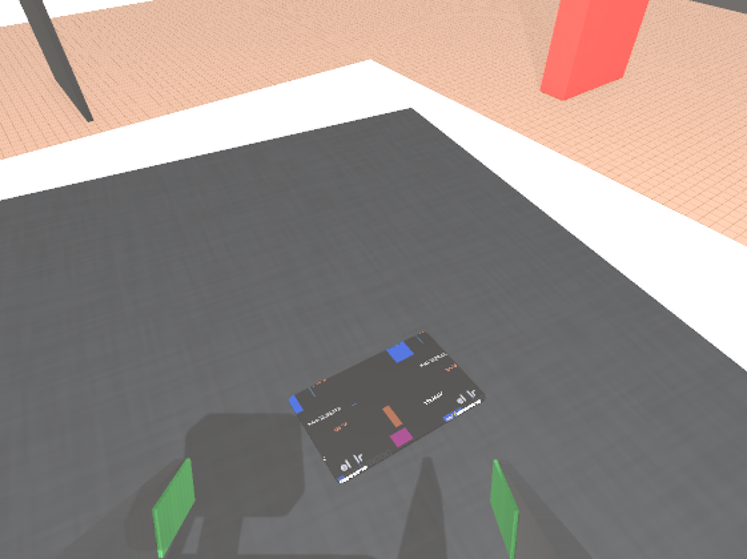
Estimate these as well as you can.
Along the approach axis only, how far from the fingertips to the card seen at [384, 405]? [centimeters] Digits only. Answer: 8.9
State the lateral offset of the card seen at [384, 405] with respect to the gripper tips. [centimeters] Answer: 1.4 right
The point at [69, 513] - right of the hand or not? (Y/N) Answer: N.
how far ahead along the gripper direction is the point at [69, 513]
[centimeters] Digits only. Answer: 4.4
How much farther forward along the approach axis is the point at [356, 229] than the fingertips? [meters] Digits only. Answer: 0.215
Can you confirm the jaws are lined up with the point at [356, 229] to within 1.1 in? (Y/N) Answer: N.
